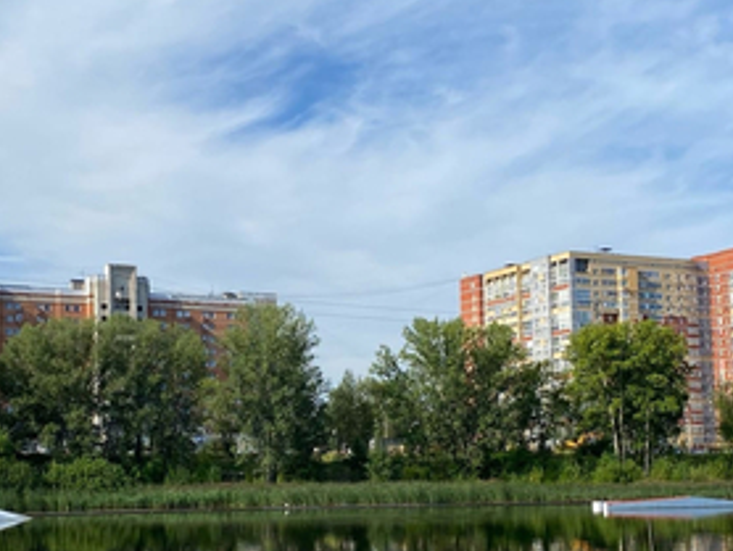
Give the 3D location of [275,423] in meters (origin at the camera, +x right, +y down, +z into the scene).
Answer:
(-6.51, 10.58, 77.28)

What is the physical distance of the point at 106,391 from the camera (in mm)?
74837

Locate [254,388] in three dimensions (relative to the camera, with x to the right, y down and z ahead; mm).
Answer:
(-8086, 8200, 77971)

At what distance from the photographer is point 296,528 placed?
47.7 metres

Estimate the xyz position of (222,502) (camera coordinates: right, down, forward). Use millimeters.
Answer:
(-8997, 14241, 67145)

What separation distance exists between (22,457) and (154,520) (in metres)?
23.7

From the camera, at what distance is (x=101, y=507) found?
203 ft

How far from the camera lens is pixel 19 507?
60.7 meters

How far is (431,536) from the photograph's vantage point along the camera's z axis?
1648 inches

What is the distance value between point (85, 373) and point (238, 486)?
45.9ft

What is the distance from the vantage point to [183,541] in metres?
39.1

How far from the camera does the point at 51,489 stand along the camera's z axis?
6616 centimetres

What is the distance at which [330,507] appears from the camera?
2619 inches

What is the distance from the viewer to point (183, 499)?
65.8m

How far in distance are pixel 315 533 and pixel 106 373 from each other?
35.7 m
